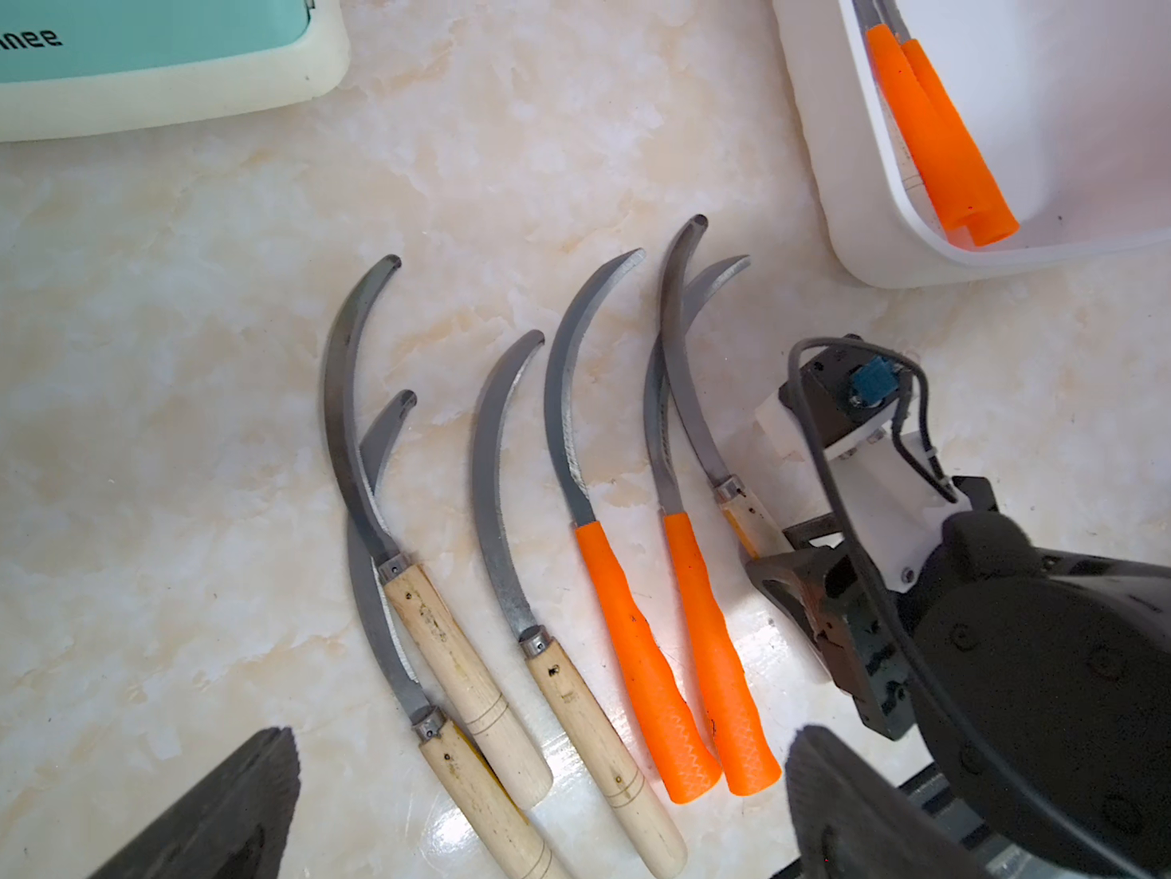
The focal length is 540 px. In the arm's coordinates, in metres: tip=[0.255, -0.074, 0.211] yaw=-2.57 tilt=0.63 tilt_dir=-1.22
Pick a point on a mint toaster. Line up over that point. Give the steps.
Mint toaster: pixel (13, 81)
Spot straight below the gripper: (479, 612)
Gap right in the image ≈ -0.216 m
Gap up in the image ≈ 0.232 m
Image right, in the arm's axes = (cos(yaw), sin(yaw)) = (cos(-2.57), sin(-2.57)) = (-0.841, -0.541)
Image up, in the arm's axes = (-sin(yaw), cos(yaw)) = (0.541, -0.841)
Move = gap right · image right + gap up · image up = -0.216 · (-0.841, -0.541) + 0.232 · (0.541, -0.841) = (0.307, -0.078) m
New position = tip + move = (0.255, -0.074) + (0.307, -0.078) = (0.562, -0.152) m
Length of the move = √(0.307² + (-0.078)²) = 0.317 m
Lined up before moving (within 0.02 m)? 0.317 ≥ 0.02, so no
